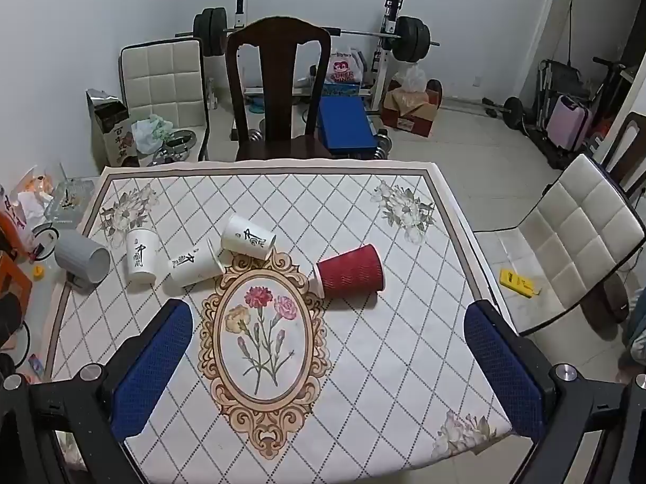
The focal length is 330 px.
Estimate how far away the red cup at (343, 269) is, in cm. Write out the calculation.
True size ~ 7.0 cm
Edges: (340, 255), (350, 294)
Apparent size = sqrt((350 - 340)**2 + (294 - 255)**2) = 40 px
Depth = focal length * true size / apparent size = 330 * 7.0 / 40 = 57.8 cm
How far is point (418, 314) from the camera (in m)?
0.562
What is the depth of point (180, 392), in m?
0.418
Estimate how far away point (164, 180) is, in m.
0.730
